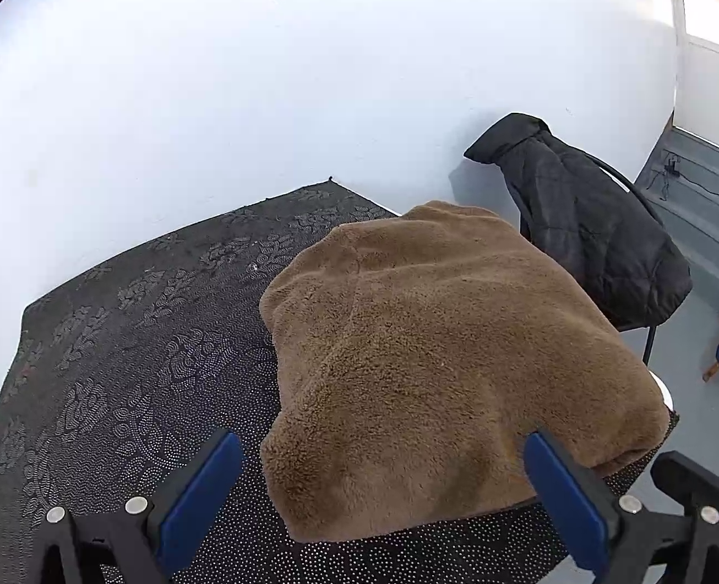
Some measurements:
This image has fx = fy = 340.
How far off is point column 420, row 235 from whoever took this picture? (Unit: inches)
10.9 in.

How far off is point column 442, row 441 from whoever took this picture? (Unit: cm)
13.2 cm.

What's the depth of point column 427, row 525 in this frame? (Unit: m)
0.167 m.

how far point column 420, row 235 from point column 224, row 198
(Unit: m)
0.657 m.

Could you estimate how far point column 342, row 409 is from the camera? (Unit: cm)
14.1 cm.

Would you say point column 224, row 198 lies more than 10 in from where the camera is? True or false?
True.

